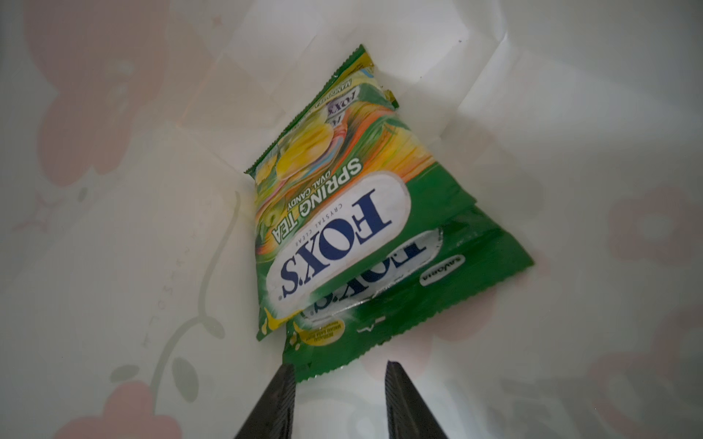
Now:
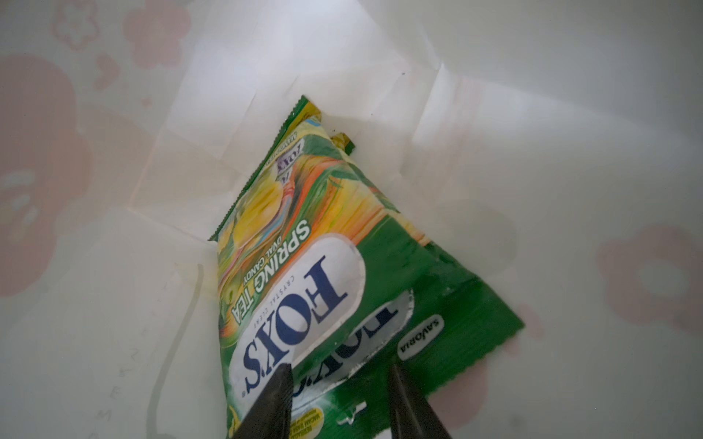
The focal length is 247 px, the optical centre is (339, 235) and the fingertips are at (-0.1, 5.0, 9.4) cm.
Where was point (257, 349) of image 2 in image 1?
[296, 263]
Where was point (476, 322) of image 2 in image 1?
[493, 261]
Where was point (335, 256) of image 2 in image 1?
[384, 190]
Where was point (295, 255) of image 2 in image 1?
[345, 186]
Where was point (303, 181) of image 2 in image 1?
[357, 124]
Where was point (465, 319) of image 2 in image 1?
[484, 259]
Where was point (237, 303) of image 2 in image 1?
[279, 225]
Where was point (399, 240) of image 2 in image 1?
[444, 183]
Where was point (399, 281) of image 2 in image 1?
[440, 215]
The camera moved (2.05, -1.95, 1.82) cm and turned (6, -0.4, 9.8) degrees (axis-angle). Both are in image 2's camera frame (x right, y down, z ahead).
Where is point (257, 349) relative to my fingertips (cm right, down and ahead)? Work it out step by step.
Match in image 1: (296, 263)
Lens distortion: small, but non-square pixels can throw off triangulation
Depth by eye ≈ 12.1 cm
Right of the camera ≈ -4.0 cm
Down from the camera ≈ 5.2 cm
From the fingertips = (right, down, depth) - fingertips = (-4.0, 5.2, 12.1) - (-0.1, 5.0, 9.4) = (-3.9, 0.2, 2.7) cm
Between the fingers? no
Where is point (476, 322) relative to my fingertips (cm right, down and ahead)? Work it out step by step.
Match in image 1: (493, 261)
Lens distortion: small
With the camera's turn undone = (493, 261) rotated by (-6, 0.4, -9.8) degrees = (502, 260)
Parallax in y = 260 - 322 = -62 px
Pixels from centre = 260 - 235 = 25 px
Depth = (focal length * move down - pixels from centre * move ahead) / parallax = (247 * (-1.95) - 25 * 1.82) / (-62) = (-481.65 - 45.5) / (-62) = -527.15 / (-62) = 8.5 cm
Right of the camera ≈ 4.8 cm
Down from the camera ≈ 2.8 cm
From the fingertips = (right, down, depth) - fingertips = (4.8, 2.8, 8.5) - (-0.1, 5.0, 9.4) = (4.9, -2.2, -0.9) cm
Between the fingers? no
